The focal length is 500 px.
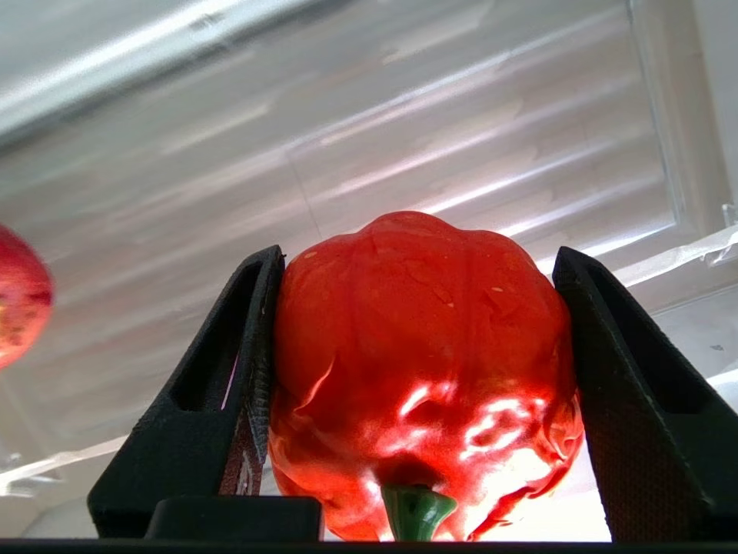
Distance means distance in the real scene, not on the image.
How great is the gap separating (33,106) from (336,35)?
0.158m

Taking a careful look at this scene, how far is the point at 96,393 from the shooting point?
0.290 metres

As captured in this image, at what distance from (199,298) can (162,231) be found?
0.040 m

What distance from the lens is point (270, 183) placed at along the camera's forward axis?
26.1 centimetres

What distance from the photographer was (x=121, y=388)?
290 millimetres

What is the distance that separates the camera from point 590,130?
0.810ft

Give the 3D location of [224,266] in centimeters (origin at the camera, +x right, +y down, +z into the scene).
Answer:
(-7.8, -0.6, 26.9)

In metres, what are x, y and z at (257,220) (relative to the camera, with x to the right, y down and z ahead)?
(-0.059, -0.030, 0.264)

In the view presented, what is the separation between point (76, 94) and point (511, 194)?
228mm

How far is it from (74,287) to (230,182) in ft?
0.343

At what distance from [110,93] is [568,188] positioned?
0.239m

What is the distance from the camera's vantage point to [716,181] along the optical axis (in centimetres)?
24.6

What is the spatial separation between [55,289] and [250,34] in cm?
17.2

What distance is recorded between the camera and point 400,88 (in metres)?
0.252

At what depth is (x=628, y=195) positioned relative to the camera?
0.833 feet

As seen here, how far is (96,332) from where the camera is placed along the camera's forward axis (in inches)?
11.02

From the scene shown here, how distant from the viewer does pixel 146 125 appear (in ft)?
0.842

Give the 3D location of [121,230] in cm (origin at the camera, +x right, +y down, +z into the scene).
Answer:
(-13.2, -2.5, 26.6)
